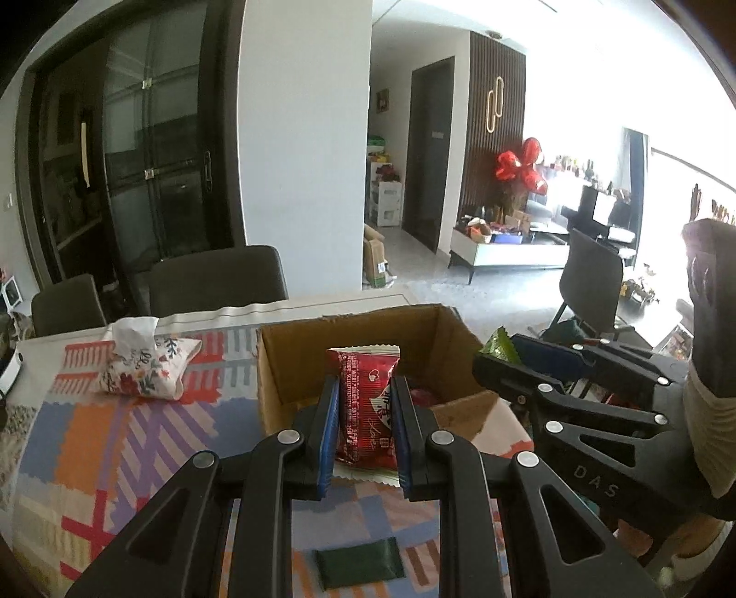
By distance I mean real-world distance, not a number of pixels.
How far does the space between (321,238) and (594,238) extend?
125.19 inches

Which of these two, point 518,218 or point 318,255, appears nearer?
point 318,255

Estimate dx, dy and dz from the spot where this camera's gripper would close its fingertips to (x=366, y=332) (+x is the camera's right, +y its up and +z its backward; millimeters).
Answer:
(2, 11, -209)

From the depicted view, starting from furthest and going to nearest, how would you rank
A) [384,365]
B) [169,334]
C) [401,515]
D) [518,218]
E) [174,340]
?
1. [518,218]
2. [169,334]
3. [174,340]
4. [401,515]
5. [384,365]

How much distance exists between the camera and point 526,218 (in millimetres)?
2177

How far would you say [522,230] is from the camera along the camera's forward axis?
7.268ft

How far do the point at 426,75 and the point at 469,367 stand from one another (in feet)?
10.90

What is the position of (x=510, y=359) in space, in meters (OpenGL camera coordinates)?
(0.089, -0.028, -0.154)

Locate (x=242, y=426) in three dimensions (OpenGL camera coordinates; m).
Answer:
(-0.172, -0.160, -0.351)

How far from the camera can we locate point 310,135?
105.6 centimetres

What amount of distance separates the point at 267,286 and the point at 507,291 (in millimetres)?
2153

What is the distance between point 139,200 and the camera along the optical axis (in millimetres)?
1012

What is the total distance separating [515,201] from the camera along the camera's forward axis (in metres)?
2.18

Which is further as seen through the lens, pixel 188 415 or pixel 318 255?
pixel 318 255

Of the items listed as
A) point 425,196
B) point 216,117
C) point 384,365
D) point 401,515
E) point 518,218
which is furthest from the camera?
point 425,196

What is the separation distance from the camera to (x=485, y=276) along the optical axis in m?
2.42

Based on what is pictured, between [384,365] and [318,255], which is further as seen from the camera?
[318,255]

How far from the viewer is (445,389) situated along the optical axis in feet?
1.21

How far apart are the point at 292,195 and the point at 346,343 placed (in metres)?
1.07

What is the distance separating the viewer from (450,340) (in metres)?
0.34

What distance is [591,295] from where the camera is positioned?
3.392 feet

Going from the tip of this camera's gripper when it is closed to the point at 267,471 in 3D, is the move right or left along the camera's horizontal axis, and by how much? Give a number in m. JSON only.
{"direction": "left", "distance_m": 0.024}

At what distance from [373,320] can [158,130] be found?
4.705ft

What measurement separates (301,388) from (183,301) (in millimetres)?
442

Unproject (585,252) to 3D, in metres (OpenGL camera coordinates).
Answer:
(1.038, 0.282, -1.010)

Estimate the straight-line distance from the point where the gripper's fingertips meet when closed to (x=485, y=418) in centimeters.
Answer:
20.9

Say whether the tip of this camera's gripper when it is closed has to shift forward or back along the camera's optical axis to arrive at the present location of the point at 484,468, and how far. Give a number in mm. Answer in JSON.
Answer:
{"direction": "back", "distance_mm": 70}
